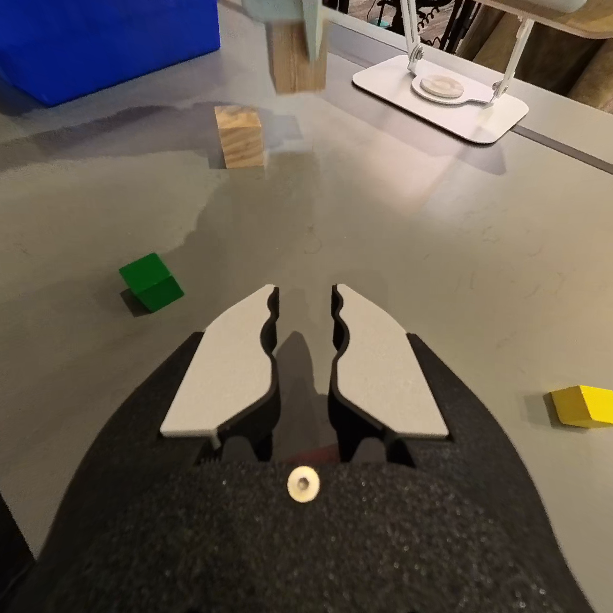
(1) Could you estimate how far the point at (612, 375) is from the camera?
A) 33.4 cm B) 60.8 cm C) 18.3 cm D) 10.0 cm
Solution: C
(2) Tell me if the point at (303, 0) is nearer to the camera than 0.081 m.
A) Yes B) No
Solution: B
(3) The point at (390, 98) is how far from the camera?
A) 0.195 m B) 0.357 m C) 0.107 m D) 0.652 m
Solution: B
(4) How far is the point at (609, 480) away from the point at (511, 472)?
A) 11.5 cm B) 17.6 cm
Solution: B
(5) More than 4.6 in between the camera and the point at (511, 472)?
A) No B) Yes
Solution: A
